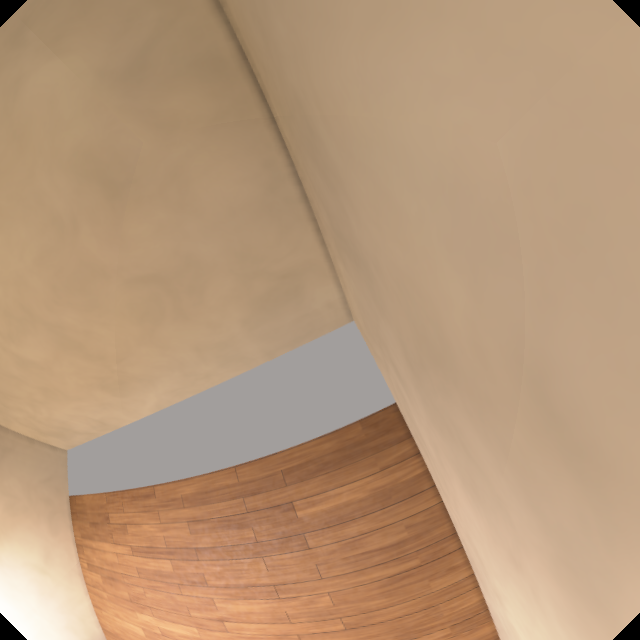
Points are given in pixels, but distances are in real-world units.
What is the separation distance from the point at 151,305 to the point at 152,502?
1.72m

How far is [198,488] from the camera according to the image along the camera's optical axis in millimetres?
1482

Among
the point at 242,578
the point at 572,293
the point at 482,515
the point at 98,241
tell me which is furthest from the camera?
the point at 242,578

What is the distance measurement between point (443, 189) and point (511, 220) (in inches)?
2.82

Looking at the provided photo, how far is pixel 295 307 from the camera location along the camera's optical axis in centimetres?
152.0

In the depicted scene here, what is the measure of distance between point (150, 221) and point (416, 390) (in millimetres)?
1109

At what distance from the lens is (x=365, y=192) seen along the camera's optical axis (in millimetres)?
354

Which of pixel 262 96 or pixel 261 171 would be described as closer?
pixel 262 96

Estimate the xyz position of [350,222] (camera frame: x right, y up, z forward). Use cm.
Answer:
(6.7, 21.3, 54.2)

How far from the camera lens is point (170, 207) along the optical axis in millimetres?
817

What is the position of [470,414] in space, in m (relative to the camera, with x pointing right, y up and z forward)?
(0.226, -0.142, 0.330)

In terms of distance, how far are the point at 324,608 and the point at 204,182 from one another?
2.26m

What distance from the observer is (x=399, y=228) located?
0.31 metres

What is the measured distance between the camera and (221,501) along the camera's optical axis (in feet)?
4.59

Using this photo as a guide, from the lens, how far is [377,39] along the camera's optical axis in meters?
0.11

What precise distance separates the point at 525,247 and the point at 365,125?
0.21 meters

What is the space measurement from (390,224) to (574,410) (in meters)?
0.30

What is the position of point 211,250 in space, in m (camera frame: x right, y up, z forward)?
(-0.470, 0.301, 1.038)

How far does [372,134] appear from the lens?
22.8 cm

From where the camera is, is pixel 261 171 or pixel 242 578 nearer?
pixel 261 171

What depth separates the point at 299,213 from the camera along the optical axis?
1.05 m

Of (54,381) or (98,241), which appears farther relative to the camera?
(54,381)

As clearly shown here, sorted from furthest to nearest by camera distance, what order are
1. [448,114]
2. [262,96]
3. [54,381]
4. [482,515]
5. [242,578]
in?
[54,381], [242,578], [262,96], [482,515], [448,114]
